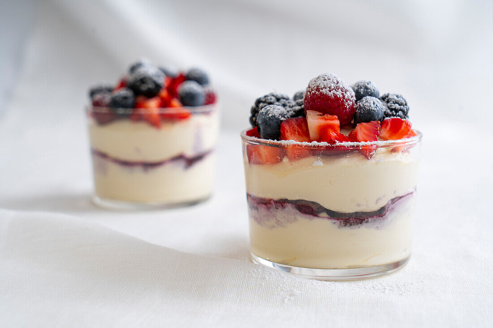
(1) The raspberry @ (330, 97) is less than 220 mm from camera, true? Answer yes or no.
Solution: No.
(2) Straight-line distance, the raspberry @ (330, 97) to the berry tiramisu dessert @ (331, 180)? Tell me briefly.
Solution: Around 39 mm.
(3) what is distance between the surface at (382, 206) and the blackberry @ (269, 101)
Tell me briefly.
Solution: Just about 78 mm.
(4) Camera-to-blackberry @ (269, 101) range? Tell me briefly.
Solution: 399 mm.
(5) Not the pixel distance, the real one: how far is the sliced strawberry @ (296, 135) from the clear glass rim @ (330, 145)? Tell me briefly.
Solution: 20 mm or so.
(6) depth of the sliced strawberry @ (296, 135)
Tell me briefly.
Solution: The depth is 375 mm.
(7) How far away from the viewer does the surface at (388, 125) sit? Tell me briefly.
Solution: 372 mm from the camera.
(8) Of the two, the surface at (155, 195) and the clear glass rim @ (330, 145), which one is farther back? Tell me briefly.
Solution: the surface at (155, 195)
